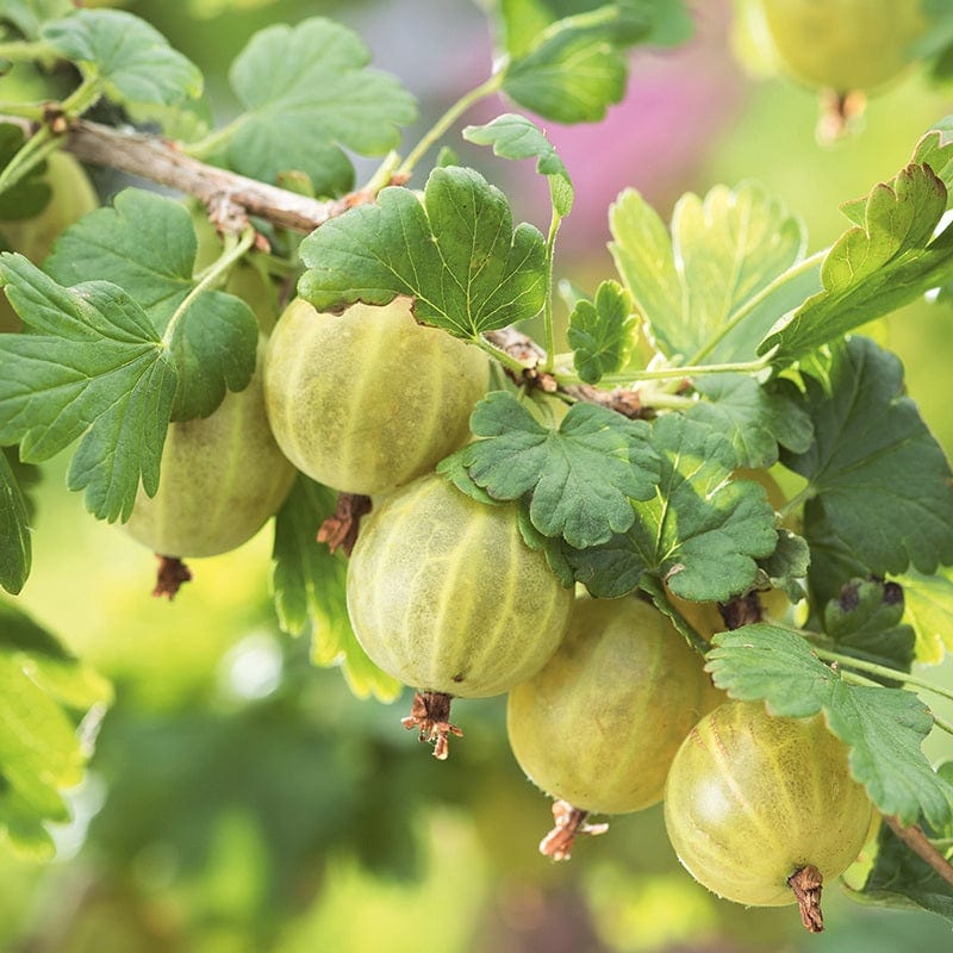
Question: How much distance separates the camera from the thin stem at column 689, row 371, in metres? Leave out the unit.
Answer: 0.182

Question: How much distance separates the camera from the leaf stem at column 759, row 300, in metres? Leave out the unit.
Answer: 0.188

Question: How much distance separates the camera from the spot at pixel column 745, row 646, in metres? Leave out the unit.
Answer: 0.165

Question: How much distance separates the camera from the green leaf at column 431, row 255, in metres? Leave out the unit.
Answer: 0.168

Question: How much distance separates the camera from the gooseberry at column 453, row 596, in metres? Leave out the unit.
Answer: 0.167

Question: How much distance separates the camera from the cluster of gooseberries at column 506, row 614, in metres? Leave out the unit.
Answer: 0.168

